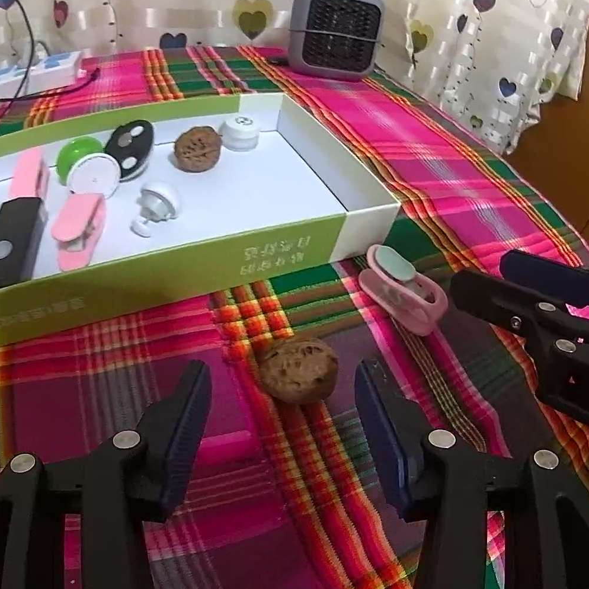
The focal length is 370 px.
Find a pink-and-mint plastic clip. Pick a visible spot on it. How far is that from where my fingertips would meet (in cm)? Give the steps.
Where the fingertips would meet: at (282, 371), depth: about 13.1 cm
Pink-and-mint plastic clip: at (401, 287), depth: about 16.6 cm
Forward = object depth - fingertip depth = 16.6 - 13.1 = 3.5 cm
Right of the fingertips: about 5.6 cm
Down from the fingertips: about -2.9 cm
Total distance = sqrt(forward^2 + right^2 + down^2) = sqrt(3.5^2 + 5.6^2 + (-2.9)^2) = 7.2 cm
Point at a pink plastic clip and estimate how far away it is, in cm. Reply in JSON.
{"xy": [79, 227], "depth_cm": 15.1}
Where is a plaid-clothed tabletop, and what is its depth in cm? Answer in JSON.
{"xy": [75, 394], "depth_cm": 12.5}
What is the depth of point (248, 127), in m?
0.244
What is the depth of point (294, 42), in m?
0.381
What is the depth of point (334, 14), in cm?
35.2
